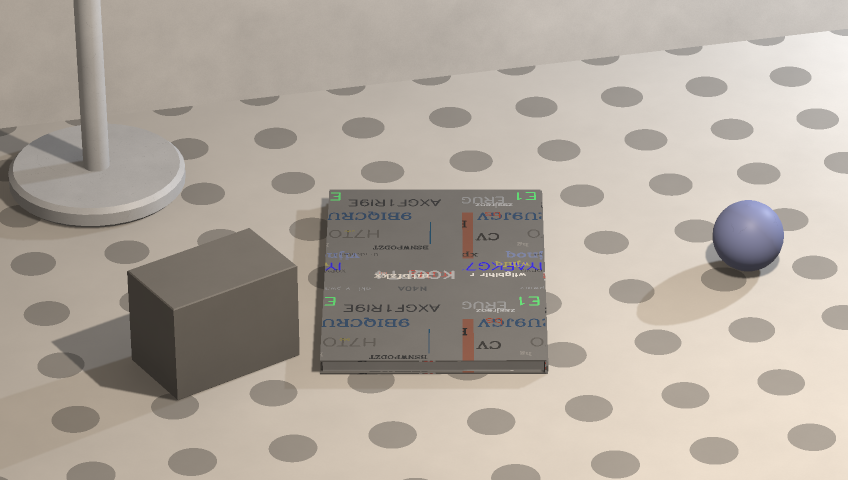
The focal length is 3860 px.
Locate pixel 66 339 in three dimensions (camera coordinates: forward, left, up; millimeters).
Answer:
(2263, 210, -58)

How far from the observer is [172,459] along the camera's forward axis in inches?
84.94

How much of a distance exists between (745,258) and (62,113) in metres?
0.704

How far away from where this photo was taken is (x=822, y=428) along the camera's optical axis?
2.180 metres

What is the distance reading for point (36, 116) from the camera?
282.2 cm

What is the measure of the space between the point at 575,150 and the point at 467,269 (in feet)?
0.565

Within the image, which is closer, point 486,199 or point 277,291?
point 277,291

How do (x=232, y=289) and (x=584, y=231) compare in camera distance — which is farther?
(x=584, y=231)

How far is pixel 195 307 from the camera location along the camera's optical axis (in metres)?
2.183

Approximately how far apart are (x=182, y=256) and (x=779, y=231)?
1.185 feet

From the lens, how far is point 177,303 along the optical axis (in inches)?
85.84

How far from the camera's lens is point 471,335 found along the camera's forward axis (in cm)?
224.6

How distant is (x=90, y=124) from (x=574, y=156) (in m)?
0.307

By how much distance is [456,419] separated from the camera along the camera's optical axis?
219.0cm

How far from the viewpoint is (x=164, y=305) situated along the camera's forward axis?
85.94 inches

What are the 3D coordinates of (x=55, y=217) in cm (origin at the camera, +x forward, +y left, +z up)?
(236.8, 22.6, 1.4)
